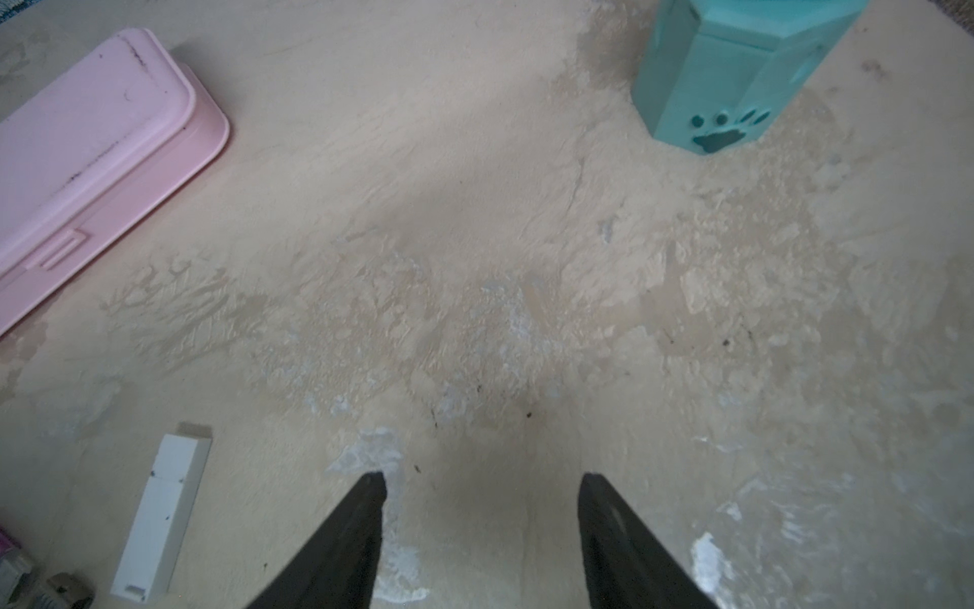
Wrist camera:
To point right at the pink case seen at x=90, y=158, I need to shift 19.8 cm left and 7.1 cm up.
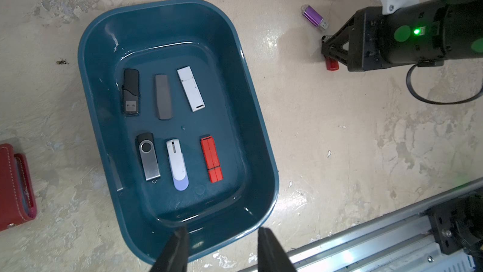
To point right at the storage box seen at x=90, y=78, I need to shift 13.2 cm left and 3.5 cm up.
